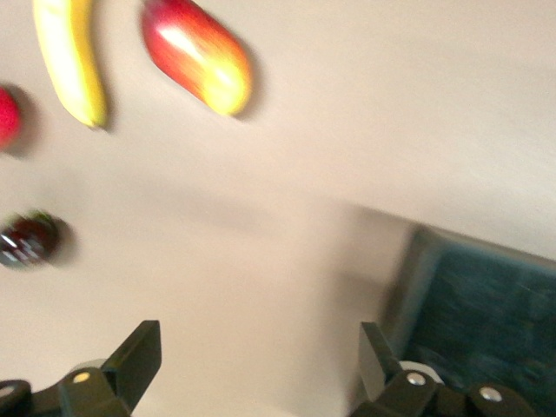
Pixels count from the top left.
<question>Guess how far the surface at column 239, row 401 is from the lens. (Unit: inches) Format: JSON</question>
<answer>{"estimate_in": 15.5}</answer>
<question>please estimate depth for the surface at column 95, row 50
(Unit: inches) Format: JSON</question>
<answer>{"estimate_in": 13.7}</answer>
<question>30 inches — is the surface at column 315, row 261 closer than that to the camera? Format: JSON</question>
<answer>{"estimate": true}</answer>
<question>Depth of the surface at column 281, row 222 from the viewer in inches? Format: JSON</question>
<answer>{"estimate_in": 13.5}</answer>
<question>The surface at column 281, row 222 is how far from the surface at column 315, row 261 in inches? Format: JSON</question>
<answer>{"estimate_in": 2.1}</answer>
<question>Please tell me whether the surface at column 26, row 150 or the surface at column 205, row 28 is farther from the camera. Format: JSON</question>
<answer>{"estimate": "surface at column 26, row 150"}</answer>
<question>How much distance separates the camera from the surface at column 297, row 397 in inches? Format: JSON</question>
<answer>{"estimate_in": 14.8}</answer>
